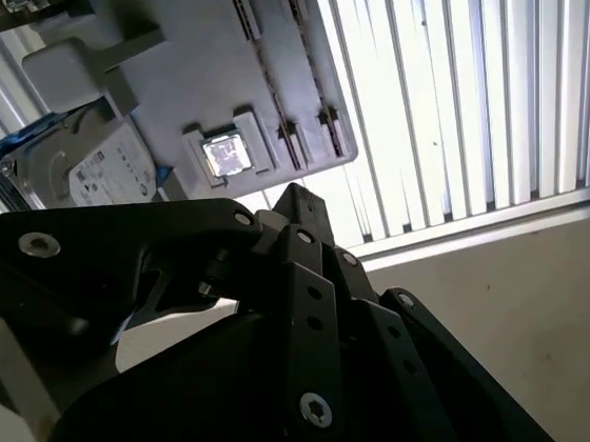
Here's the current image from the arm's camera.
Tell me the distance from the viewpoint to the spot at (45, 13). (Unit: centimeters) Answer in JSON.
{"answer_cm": 25.9}
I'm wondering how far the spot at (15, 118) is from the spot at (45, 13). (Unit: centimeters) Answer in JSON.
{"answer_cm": 13.3}
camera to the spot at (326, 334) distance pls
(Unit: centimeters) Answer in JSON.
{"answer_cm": 8.1}
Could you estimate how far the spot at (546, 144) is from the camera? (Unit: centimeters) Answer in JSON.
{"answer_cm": 36.7}
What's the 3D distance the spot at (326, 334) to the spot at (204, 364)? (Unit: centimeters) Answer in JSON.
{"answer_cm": 2.4}
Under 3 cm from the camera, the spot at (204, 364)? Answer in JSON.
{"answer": false}
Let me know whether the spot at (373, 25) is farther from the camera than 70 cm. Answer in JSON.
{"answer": false}
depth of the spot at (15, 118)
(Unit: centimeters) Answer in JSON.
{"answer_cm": 35.2}
